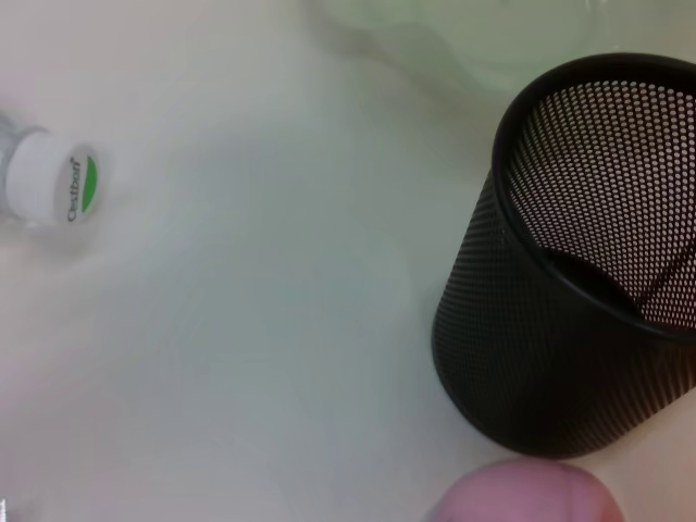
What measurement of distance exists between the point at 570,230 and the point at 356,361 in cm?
9.2

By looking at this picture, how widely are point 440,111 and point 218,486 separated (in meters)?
0.187

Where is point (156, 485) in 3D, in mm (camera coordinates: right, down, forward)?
(-65, 72, 215)

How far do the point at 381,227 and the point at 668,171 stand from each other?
0.109 meters

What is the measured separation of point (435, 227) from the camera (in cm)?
27.1

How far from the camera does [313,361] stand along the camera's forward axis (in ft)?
0.785

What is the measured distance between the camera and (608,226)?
0.768 ft

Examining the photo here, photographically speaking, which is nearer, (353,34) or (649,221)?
(649,221)

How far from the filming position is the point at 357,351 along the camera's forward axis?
0.242 meters

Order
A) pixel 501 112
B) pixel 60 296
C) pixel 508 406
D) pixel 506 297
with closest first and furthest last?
pixel 506 297, pixel 508 406, pixel 60 296, pixel 501 112

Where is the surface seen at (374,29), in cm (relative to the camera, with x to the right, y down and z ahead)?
(0.9, -11.6, 32.8)

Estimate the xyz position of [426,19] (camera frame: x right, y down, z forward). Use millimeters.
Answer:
(36, -123, 334)

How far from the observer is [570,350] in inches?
6.37

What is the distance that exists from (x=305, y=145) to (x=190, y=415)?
126 millimetres

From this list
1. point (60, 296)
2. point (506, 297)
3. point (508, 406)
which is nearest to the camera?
point (506, 297)

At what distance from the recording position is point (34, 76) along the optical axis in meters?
0.302

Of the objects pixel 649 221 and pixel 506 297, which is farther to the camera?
pixel 649 221

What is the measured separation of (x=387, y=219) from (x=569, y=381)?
0.385 feet

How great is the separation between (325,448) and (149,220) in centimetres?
11.6

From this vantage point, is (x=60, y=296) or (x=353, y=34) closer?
(x=60, y=296)

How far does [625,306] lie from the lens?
248 mm

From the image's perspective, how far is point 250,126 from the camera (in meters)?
0.294

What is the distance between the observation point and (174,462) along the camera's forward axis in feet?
0.718
